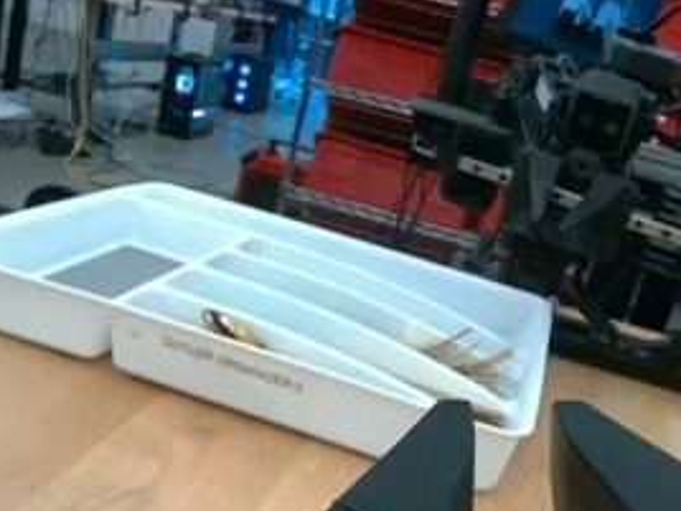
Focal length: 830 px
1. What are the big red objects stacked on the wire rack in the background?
Red storage bins
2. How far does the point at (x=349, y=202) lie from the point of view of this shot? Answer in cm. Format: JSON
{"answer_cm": 272.1}
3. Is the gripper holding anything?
No, its dark fingers are open with nothing between them.
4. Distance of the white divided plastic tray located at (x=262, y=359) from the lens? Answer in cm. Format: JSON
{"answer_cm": 48.4}
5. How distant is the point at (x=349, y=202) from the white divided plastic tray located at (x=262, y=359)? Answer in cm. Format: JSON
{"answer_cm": 225.1}
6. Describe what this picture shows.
A white cutlery organizer with some gold-coloured utensils in it sits on a wooden table in front of a gripper, with robotic equipment, red bins and computers in the background.
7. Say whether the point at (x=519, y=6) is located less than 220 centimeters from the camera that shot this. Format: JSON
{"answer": true}
